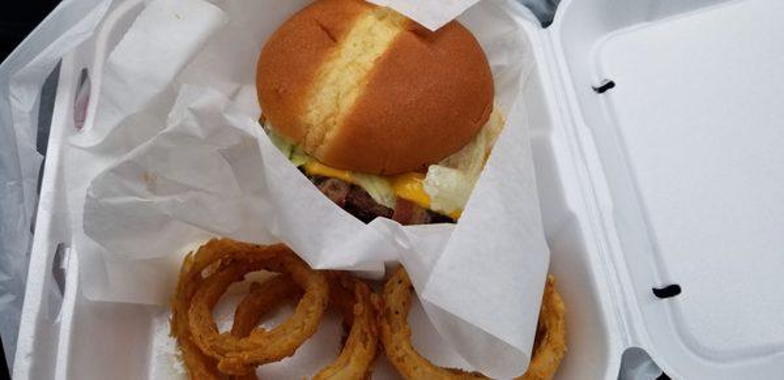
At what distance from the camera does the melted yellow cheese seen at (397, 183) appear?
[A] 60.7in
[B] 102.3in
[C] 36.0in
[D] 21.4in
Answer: D
